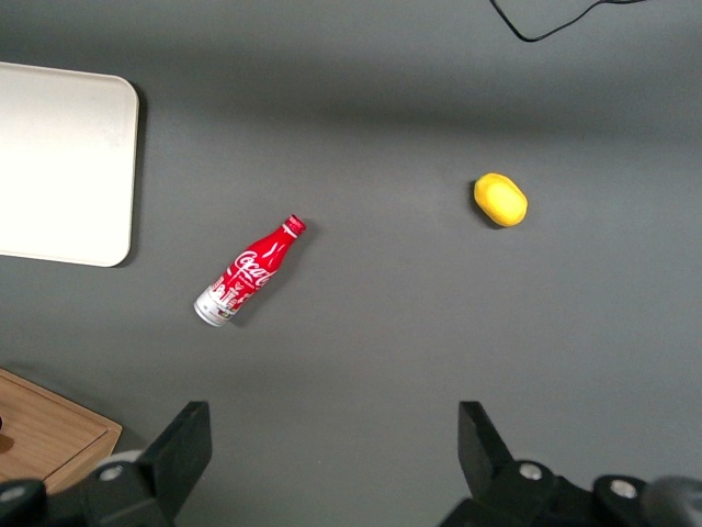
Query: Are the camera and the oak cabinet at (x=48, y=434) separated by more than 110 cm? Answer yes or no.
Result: no
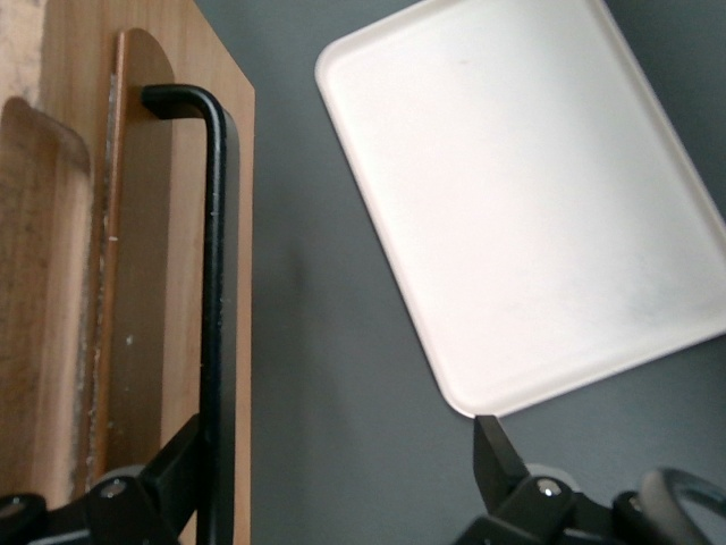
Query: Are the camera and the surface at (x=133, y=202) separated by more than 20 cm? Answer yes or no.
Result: no
